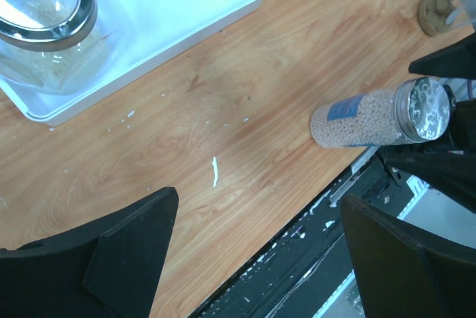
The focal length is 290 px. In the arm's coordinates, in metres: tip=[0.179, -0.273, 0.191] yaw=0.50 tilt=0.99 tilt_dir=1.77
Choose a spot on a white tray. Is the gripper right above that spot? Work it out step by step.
White tray: pixel (170, 24)
Where the gripper would land: (192, 185)
Offset right in the image ≈ -0.030 m
Offset up in the image ≈ 0.172 m
Image right, in the arm's axes = (cos(yaw), sin(yaw)) = (cos(0.50), sin(0.50)) = (0.878, 0.479)
Image up, in the arm's axes = (-sin(yaw), cos(yaw)) = (-0.479, 0.878)
Move = offset right · image right + offset up · image up = -0.030 · (0.878, 0.479) + 0.172 · (-0.479, 0.878) = (-0.109, 0.137) m
Target = tip + move = (0.179, -0.273) + (-0.109, 0.137) = (0.070, -0.136) m
Length of the move = √((-0.109)² + 0.137²) = 0.175 m
Lined up (within 0.02 m)? 0.175 ≥ 0.02, so no
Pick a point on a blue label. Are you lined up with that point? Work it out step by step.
Blue label: pixel (342, 110)
Where the gripper would land: (192, 185)
Offset right in the image ≈ 0.151 m
Offset up in the image ≈ 0.086 m
Image right, in the arm's axes = (cos(yaw), sin(yaw)) = (cos(0.50), sin(0.50)) = (0.878, 0.479)
Image up, in the arm's axes = (-sin(yaw), cos(yaw)) = (-0.479, 0.878)
Move = offset right · image right + offset up · image up = 0.151 · (0.878, 0.479) + 0.086 · (-0.479, 0.878) = (0.091, 0.148) m
Target = tip + move = (0.179, -0.273) + (0.091, 0.148) = (0.270, -0.125) m
Length of the move = √(0.091² + 0.148²) = 0.174 m
Lined up (within 0.02 m)? 0.174 ≥ 0.02, so no
